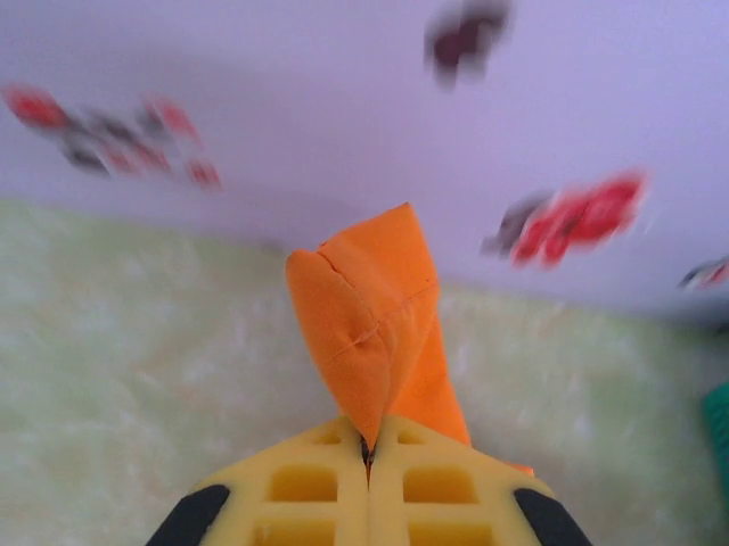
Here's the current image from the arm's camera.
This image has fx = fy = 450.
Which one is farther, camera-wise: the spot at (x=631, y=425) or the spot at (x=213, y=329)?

the spot at (x=631, y=425)

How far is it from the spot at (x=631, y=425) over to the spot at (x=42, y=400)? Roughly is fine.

462 millimeters

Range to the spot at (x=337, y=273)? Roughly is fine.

87 millimeters

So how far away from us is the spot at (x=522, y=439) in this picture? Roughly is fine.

363 millimeters

